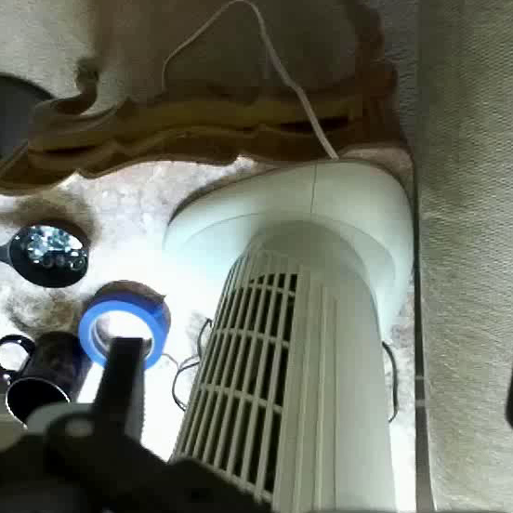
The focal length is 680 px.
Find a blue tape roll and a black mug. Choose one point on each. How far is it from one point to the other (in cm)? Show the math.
Blue tape roll: pixel (119, 302), depth ≈ 80.2 cm
Black mug: pixel (45, 383), depth ≈ 86.1 cm
Gap in the image plane ≈ 14.4 cm
Depth gap = 86.1 − 80.2 = 5.9 cm
Total distance = √(gap in the image plane² + depth gap²) = √(14.4² + 5.9²) = 15.6 cm
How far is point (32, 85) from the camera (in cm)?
128.7
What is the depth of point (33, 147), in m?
0.892
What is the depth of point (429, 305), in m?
0.682
